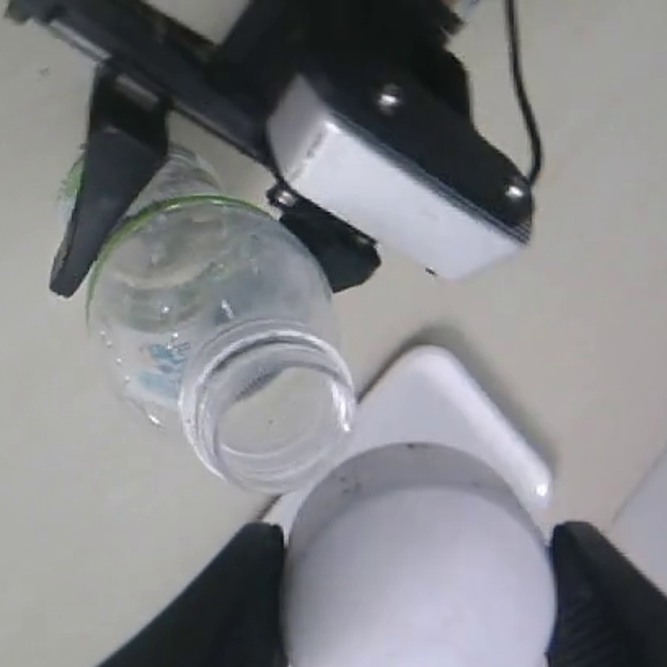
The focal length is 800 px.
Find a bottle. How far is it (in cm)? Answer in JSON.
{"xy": [211, 322], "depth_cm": 20.0}
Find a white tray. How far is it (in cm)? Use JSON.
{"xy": [424, 400], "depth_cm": 50.6}
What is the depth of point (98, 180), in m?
0.244
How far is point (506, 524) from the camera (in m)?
0.104
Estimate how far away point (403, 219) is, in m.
0.202
